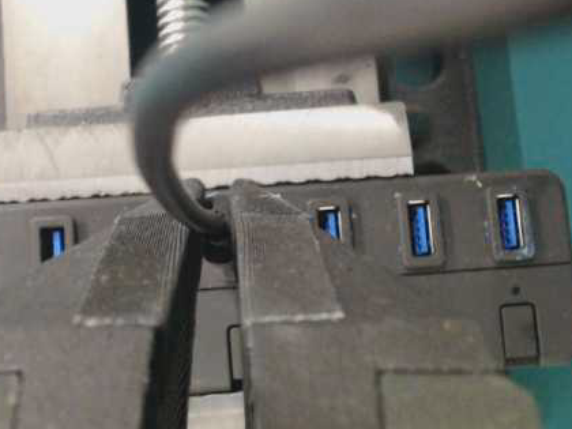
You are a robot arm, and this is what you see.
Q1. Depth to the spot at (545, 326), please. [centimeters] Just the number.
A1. 20.4

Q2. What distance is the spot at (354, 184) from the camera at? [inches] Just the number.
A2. 8.0

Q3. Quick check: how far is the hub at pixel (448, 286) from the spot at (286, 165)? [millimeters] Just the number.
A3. 46

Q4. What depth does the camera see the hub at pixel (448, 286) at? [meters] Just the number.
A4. 0.203

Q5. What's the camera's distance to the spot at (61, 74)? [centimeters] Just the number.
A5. 22.6

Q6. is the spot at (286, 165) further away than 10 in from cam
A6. No

